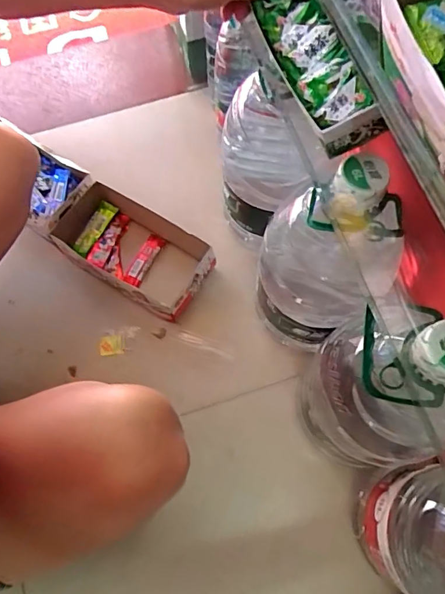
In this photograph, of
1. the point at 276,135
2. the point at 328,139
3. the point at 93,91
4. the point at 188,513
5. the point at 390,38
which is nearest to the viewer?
the point at 390,38

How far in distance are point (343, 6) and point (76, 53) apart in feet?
2.754

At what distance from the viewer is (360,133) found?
15.66 inches

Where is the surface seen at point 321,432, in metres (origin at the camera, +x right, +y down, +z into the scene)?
(0.122, 0.166, 0.574)

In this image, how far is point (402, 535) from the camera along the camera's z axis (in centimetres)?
47.6

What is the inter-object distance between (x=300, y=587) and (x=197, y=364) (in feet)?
1.107

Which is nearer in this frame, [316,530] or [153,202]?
[316,530]

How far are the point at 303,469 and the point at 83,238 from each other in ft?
1.675

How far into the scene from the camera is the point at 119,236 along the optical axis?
813 millimetres

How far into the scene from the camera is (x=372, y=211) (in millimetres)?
452

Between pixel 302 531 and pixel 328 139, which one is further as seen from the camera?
pixel 302 531

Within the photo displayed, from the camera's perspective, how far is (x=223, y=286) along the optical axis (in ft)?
2.541

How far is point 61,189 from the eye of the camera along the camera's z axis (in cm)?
82.6

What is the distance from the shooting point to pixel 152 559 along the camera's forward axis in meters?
0.679

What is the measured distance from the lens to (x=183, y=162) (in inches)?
33.92

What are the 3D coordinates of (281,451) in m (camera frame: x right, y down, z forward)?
(0.086, 0.225, 0.681)

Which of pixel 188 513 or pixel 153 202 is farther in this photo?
pixel 153 202

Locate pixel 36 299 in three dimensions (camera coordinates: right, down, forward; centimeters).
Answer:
(-31.2, 0.3, 78.3)

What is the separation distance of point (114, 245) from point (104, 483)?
53.7 cm

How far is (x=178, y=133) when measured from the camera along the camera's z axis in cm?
89.5

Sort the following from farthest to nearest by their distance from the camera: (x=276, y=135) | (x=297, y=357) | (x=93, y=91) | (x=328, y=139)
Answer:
1. (x=93, y=91)
2. (x=297, y=357)
3. (x=276, y=135)
4. (x=328, y=139)

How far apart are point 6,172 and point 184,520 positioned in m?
0.513

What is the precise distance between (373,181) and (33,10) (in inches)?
13.63
